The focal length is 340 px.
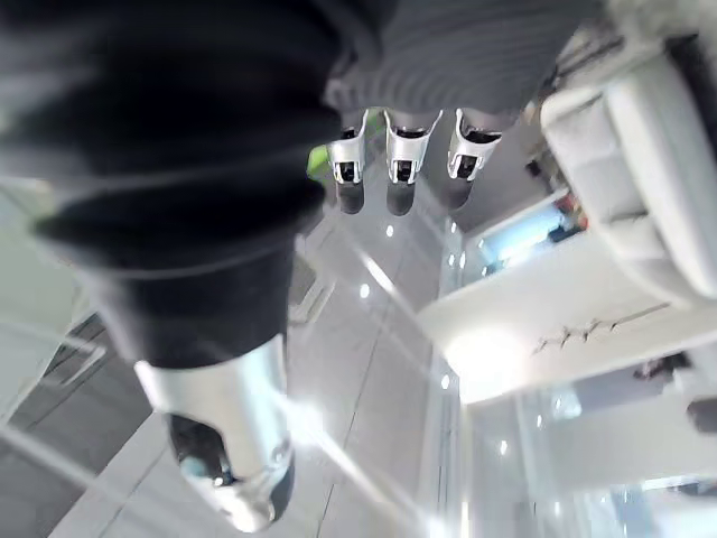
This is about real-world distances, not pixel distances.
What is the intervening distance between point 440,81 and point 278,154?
3.9 cm

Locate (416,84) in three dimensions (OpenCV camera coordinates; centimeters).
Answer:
(1.3, -4.0, 6.8)

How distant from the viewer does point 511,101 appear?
77 mm

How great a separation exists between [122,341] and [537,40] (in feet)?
0.33

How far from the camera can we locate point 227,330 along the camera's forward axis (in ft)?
0.23

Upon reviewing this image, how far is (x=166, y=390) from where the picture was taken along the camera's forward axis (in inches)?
3.08

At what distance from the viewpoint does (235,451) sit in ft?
0.29

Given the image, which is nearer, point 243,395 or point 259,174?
point 259,174

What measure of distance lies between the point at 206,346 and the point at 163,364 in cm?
1.1

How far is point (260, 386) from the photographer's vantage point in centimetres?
8.2

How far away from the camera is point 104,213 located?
0.178 ft

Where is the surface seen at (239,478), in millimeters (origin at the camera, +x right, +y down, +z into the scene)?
(-30, 54, 93)

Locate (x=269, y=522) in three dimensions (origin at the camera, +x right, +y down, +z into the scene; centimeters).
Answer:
(-2.5, 7.5, 10.7)

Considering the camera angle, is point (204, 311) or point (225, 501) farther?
point (225, 501)

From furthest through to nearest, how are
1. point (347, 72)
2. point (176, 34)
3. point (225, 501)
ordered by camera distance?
point (225, 501), point (347, 72), point (176, 34)

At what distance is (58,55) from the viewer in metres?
0.04

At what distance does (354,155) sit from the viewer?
137 mm

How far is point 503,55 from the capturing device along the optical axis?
0.211 feet

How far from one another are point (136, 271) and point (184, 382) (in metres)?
0.03

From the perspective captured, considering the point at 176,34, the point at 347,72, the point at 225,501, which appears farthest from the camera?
the point at 225,501

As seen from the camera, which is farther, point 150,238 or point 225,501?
point 225,501

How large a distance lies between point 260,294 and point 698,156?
0.31 metres

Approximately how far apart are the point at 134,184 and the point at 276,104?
0.078 feet
